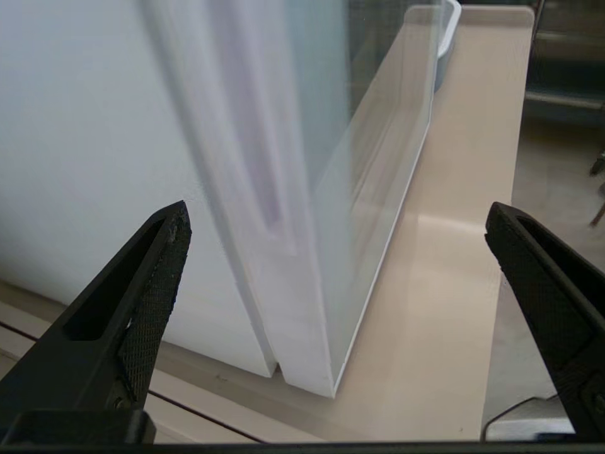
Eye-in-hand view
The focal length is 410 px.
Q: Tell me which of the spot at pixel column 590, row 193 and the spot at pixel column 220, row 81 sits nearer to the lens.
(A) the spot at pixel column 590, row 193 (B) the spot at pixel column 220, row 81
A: (B)
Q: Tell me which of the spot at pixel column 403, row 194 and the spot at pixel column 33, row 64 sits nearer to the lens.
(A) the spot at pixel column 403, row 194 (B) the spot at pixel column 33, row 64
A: (B)
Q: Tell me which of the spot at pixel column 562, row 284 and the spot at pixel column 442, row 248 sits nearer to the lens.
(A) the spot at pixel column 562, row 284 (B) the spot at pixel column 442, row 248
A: (A)
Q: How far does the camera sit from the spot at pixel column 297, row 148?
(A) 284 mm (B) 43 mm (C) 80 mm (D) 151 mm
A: (D)
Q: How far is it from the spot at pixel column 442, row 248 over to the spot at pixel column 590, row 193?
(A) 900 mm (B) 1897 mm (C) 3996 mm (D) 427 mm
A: (B)
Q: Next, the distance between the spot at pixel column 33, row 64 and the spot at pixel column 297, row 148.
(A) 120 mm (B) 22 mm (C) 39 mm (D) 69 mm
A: (A)
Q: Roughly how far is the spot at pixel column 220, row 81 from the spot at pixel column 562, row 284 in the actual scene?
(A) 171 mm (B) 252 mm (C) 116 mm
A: (C)
